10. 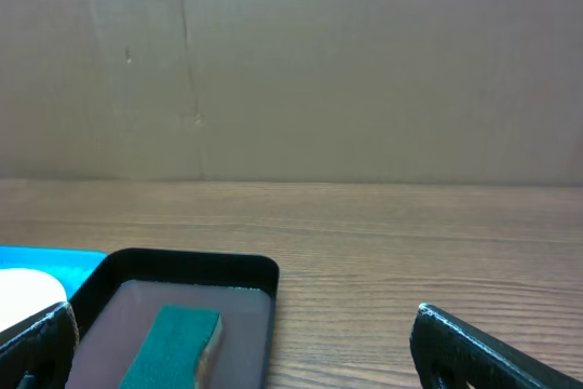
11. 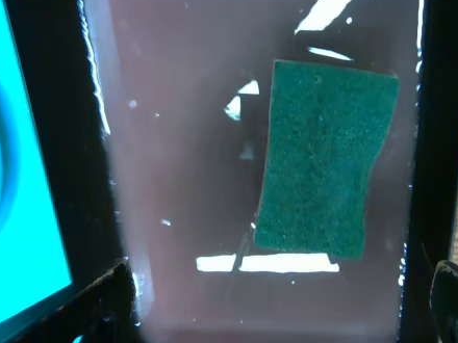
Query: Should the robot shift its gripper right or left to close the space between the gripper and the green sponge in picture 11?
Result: right
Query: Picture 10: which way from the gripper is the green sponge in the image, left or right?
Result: left
